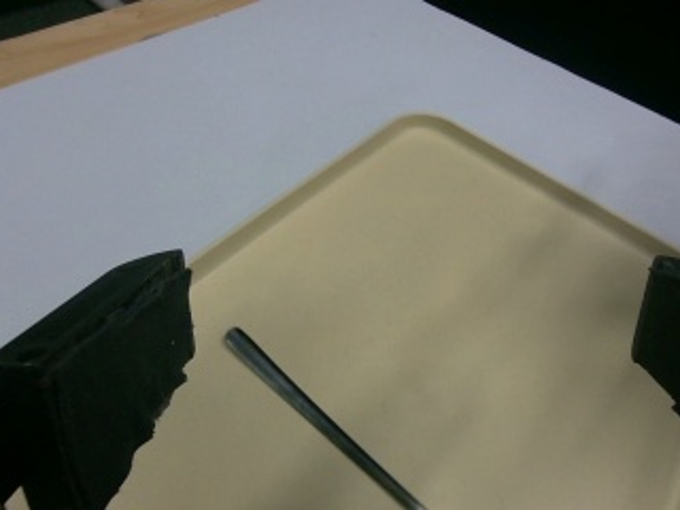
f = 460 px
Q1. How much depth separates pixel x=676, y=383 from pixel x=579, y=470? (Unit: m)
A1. 0.137

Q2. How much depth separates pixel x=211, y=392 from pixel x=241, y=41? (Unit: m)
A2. 0.201

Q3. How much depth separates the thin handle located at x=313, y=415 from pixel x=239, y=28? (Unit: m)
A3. 0.218

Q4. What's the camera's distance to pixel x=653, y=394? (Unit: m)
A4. 0.236

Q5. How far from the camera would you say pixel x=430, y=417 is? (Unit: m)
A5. 0.219

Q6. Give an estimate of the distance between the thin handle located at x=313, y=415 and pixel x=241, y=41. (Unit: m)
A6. 0.343

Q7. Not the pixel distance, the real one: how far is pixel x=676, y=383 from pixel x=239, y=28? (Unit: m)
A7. 0.452

